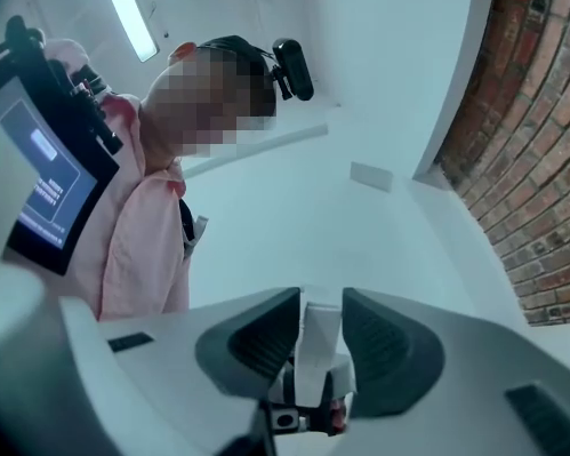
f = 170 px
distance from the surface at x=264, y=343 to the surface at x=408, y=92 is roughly 74.7 cm
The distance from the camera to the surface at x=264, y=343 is 7.8 cm.
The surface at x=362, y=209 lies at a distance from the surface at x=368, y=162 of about 22.8 cm.
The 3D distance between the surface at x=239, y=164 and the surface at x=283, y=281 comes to 87.4 cm.
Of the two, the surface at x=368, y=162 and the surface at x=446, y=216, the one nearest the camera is the surface at x=446, y=216.
